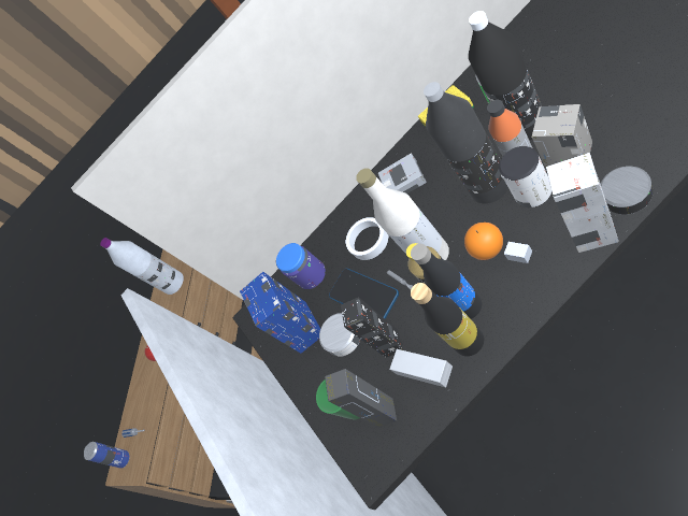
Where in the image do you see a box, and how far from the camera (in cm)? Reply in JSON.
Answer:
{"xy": [371, 327], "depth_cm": 112.6}

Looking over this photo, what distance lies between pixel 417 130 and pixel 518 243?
0.428m

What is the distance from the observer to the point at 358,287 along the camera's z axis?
1.339 meters

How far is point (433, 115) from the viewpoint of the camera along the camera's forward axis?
1.093 m

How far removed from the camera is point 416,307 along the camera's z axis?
49.39 inches

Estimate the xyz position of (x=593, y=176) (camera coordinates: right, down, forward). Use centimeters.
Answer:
(38.7, -12.6, 97.0)

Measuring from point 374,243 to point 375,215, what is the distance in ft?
0.785

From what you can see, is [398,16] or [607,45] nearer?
[607,45]

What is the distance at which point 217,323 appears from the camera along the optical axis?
2222 mm

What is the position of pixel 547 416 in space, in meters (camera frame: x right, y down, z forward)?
(0.592, 0.461, 1.821)

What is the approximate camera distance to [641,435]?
5.509 ft

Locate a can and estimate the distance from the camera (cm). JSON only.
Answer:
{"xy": [525, 176], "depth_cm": 113.8}

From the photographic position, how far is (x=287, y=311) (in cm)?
123.4

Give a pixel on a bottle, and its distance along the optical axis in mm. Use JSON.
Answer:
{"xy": [448, 320], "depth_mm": 1038}

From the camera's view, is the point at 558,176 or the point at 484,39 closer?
the point at 558,176

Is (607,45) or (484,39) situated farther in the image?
(607,45)

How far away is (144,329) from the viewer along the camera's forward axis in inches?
47.89

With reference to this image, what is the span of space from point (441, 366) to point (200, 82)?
81.0 centimetres

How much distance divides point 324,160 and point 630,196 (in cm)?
84.3

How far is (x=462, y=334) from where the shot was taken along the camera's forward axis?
42.58 inches
